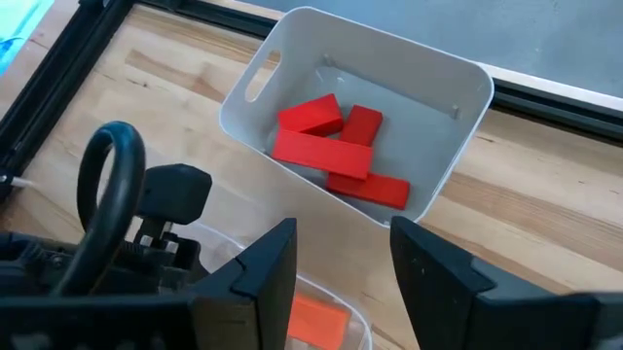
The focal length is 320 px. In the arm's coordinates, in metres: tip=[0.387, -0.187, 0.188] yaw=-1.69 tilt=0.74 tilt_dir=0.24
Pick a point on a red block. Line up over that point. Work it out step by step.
Red block: pixel (334, 156)
Going straight down, the gripper lands at: (395, 262)
Error right in the image ≈ -0.043 m
Error up in the image ≈ 0.093 m
Image right, in the arm's axes = (cos(yaw), sin(yaw)) = (cos(-1.69), sin(-1.69)) = (-0.119, -0.993)
Image up, in the arm's axes = (-sin(yaw), cos(yaw)) = (0.993, -0.119)
Move = error right * image right + error up * image up = -0.043 * (-0.119, -0.993) + 0.093 * (0.993, -0.119) = (0.097, 0.032) m
Goal = tip + move = (0.387, -0.187) + (0.097, 0.032) = (0.484, -0.155) m
Distance to move = sqrt(0.097^2 + 0.032^2) = 0.102 m
Lined up before the move (within 0.02 m)? 0.102 >= 0.02, so no
